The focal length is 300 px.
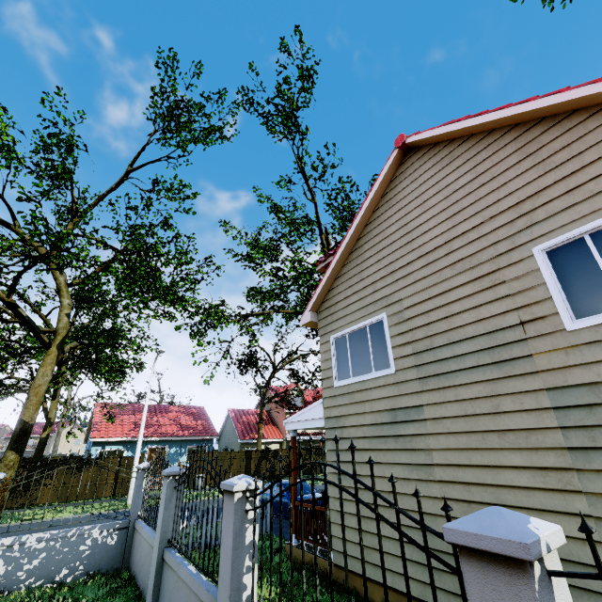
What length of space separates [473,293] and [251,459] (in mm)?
26360

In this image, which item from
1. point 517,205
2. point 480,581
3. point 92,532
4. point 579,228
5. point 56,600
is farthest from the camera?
point 92,532

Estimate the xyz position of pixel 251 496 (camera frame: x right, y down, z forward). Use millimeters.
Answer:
(-620, 2451, 3779)

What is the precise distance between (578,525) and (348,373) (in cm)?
460

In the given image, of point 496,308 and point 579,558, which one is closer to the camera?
point 579,558

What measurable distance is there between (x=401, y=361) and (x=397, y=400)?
794 mm

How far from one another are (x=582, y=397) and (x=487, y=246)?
2698mm

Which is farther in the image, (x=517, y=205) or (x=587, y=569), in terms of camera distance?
(x=517, y=205)

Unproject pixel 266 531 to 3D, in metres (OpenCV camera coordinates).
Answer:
(-1.16, 7.77, 10.13)

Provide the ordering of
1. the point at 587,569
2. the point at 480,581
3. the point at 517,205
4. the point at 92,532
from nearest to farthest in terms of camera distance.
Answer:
the point at 480,581, the point at 587,569, the point at 517,205, the point at 92,532

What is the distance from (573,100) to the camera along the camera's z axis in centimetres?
459

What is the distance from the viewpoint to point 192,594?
4434 mm

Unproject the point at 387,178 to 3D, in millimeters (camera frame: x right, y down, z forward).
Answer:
(2225, -3173, 7781)

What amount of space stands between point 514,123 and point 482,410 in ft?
16.8

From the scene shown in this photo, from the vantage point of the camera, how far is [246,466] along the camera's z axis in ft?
85.4

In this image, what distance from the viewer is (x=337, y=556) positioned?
662 centimetres

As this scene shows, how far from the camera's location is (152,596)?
550 cm

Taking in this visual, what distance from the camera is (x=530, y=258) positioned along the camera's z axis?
15.8 ft

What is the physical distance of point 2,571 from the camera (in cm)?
672

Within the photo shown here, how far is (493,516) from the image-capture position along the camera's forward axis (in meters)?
1.61

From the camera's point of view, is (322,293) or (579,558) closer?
(579,558)

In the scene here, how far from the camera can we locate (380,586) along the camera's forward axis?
223 inches

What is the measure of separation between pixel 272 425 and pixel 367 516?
3060cm
